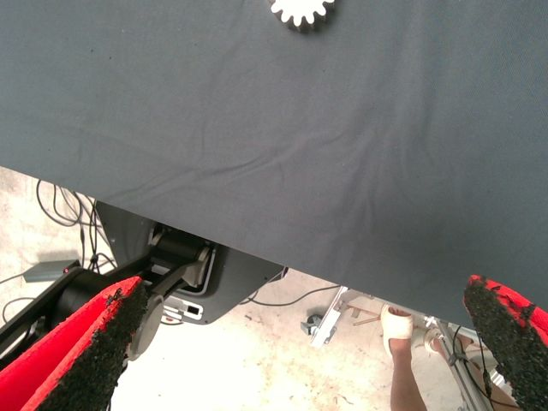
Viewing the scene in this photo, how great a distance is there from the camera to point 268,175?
0.318 m

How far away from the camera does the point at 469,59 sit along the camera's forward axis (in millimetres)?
273

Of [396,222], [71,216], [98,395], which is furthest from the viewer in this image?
[71,216]

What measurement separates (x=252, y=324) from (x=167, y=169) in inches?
47.82

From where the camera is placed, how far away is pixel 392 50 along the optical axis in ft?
0.910

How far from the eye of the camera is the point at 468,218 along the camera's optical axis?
12.33 inches

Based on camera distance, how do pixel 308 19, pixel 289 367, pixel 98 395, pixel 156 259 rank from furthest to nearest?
1. pixel 289 367
2. pixel 156 259
3. pixel 308 19
4. pixel 98 395

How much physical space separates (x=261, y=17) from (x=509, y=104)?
22.5cm

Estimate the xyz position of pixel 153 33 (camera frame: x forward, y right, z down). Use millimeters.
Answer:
(288, -111, -148)

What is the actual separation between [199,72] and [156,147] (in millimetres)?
84

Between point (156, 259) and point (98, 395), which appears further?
point (156, 259)

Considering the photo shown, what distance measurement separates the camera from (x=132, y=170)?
328mm

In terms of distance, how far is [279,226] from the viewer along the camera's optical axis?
0.333m

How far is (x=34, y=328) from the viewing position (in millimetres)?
523

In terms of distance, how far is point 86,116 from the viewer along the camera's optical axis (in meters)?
0.315

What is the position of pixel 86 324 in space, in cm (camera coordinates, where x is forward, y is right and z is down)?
(7.4, -4.4, 2.8)

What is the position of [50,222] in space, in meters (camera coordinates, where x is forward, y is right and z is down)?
(1.344, -0.947, 0.088)

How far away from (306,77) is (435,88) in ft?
0.367

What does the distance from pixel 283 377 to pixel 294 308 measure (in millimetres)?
352

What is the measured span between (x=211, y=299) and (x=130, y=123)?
0.824 metres

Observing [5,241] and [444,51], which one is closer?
[444,51]

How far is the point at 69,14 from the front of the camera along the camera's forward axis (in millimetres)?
289

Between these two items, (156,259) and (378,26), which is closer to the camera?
(378,26)
